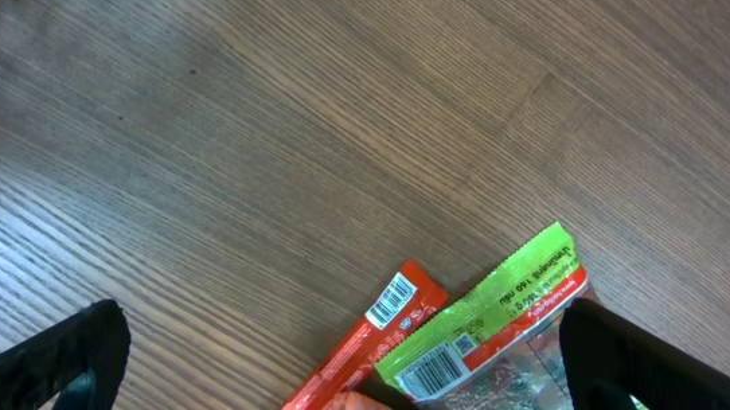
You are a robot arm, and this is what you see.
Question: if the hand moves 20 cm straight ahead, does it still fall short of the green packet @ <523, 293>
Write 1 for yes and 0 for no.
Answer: 0

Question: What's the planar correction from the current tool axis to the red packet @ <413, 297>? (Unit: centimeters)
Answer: 4.0 cm right / 11.3 cm down

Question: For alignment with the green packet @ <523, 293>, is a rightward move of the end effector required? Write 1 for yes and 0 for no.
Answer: 1

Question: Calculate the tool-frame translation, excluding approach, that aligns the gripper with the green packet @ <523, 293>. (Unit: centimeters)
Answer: 10.8 cm right / 11.2 cm down

